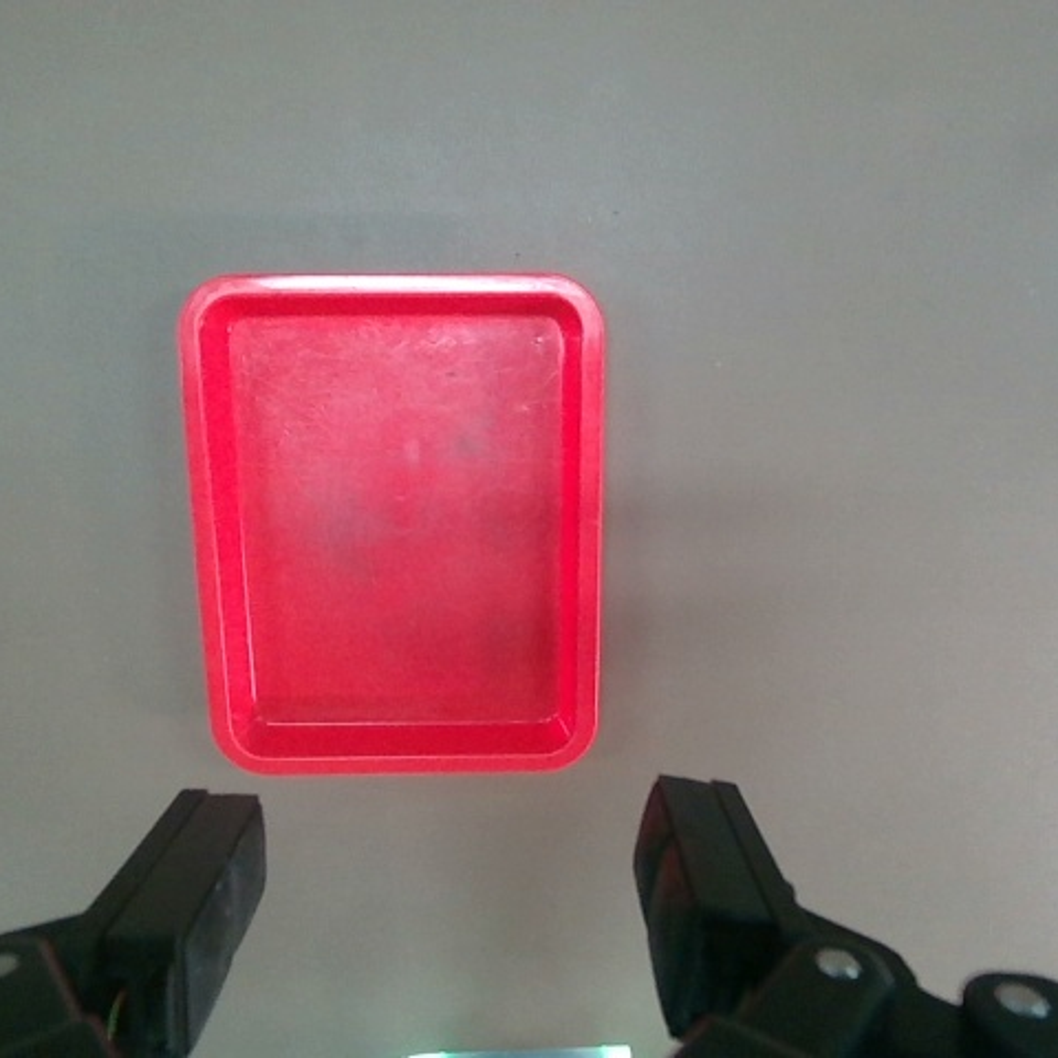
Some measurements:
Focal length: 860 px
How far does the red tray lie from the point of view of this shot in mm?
568 mm.
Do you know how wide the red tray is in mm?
262 mm.
